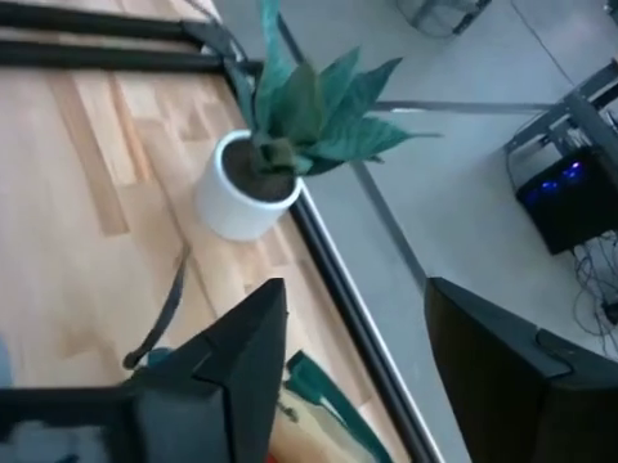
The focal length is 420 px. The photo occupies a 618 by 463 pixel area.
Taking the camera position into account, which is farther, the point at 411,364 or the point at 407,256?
the point at 407,256

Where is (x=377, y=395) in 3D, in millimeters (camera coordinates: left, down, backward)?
(-75, 179, -453)

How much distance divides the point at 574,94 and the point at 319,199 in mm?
1760

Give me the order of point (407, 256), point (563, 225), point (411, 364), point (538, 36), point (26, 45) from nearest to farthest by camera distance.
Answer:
point (26, 45), point (411, 364), point (407, 256), point (563, 225), point (538, 36)

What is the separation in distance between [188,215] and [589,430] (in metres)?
0.428

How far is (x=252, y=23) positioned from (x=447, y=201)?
1362 millimetres

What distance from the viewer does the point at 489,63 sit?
335.1cm

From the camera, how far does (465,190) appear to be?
2332mm

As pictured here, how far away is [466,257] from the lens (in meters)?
2.060

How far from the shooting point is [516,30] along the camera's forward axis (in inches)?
160.37

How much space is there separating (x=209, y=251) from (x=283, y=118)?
16.6cm

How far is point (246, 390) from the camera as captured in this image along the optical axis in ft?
0.221

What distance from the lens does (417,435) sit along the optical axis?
441 mm

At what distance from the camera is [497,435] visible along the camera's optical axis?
0.238 ft

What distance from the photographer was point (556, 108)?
2.514 m

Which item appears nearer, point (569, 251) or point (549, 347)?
point (549, 347)

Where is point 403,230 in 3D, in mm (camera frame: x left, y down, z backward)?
(-437, -3, -1918)
